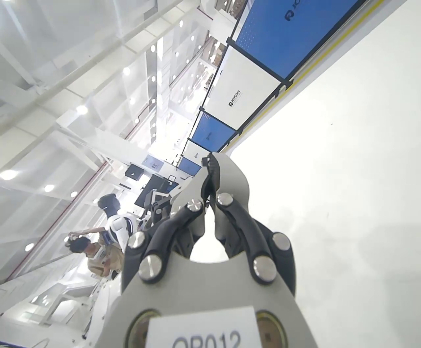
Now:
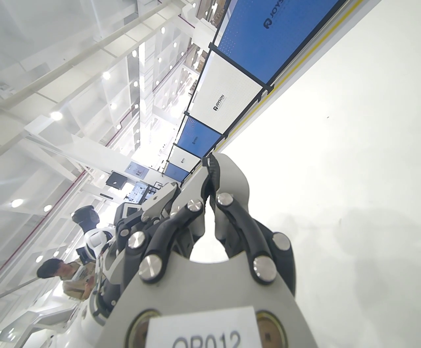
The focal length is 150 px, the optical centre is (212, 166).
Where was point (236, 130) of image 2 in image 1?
[250, 127]
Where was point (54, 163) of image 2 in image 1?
[80, 154]
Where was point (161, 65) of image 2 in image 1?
[178, 59]
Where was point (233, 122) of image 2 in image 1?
[248, 117]
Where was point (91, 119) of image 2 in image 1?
[112, 113]
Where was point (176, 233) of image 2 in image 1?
on the gripper
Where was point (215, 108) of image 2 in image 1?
[230, 104]
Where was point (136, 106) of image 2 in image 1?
[153, 100]
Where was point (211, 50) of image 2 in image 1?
[229, 45]
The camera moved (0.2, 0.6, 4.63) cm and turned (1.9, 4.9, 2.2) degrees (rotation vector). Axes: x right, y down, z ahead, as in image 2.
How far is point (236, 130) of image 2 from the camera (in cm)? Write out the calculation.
In image 1: (250, 127)
Lens distortion: small
With the camera's turn undone = (250, 127) rotated by (-1.9, -4.9, -2.2) degrees = (235, 132)
Disparity in y = 132 - 130 = 2 px, too small to triangulate
Depth ≈ 287.6 cm
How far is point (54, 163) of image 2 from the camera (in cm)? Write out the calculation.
In image 1: (80, 154)
Lens distortion: too large to triangulate
Depth ≈ 398.4 cm
